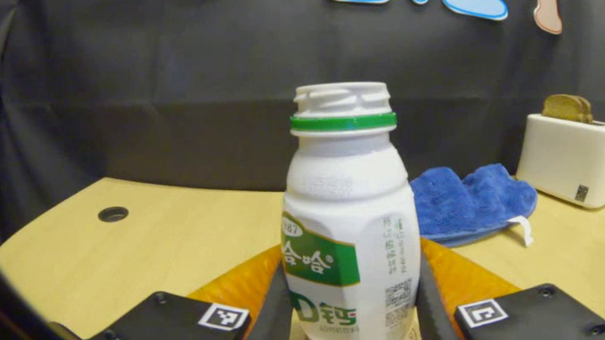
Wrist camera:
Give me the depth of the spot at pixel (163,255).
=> about 32.0 centimetres
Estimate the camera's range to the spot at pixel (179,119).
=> about 44.5 centimetres
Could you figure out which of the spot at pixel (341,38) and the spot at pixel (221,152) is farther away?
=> the spot at pixel (221,152)
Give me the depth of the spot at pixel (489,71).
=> about 40.3 centimetres
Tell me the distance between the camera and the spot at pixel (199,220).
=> about 42.4 centimetres
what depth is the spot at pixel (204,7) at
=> about 36.4 centimetres
